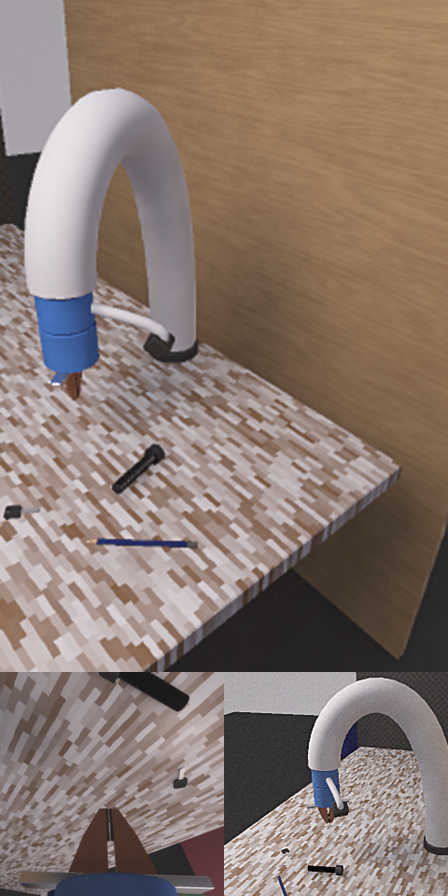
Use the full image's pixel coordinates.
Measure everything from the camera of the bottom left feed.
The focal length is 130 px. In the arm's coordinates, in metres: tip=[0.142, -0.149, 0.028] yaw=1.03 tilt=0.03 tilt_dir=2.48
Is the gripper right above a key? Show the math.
Key: pixel (180, 780)
Spot straight below the gripper: (104, 760)
Error right in the picture ≈ 0.121 m
Error up in the picture ≈ -0.034 m
Picture right, in the arm's axes = (cos(yaw), sin(yaw)) = (cos(1.03), sin(1.03)) = (0.515, 0.857)
Picture up, in the arm's axes = (-sin(yaw), cos(yaw)) = (-0.857, 0.515)
Move = error right × picture right + error up × picture up = 0.121 × (0.515, 0.857) + (-0.034) × (-0.857, 0.515) = (0.091, 0.086) m
Target = tip + move = (0.142, -0.149) + (0.091, 0.086) = (0.233, -0.063) m
Length of the move = √(0.091² + 0.086²) = 0.125 m
Lined up (within 0.02 m)? 0.125 ≥ 0.02, so no
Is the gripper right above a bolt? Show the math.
Bolt: pixel (151, 687)
Spot straight below the gripper: (104, 760)
Error right in the picture ≈ 0.038 m
Error up in the picture ≈ 0.086 m
Picture right, in the arm's axes = (cos(yaw), sin(yaw)) = (cos(1.03), sin(1.03)) = (0.515, 0.857)
Picture up, in the arm's axes = (-sin(yaw), cos(yaw)) = (-0.857, 0.515)
Move = error right × picture right + error up × picture up = 0.038 × (0.515, 0.857) + 0.086 × (-0.857, 0.515) = (-0.054, 0.077) m
Target = tip + move = (0.142, -0.149) + (-0.054, 0.077) = (0.088, -0.072) m
Length of the move = √((-0.054)² + 0.077²) = 0.094 m
Lined up (within 0.02 m)? 0.094 ≥ 0.02, so no
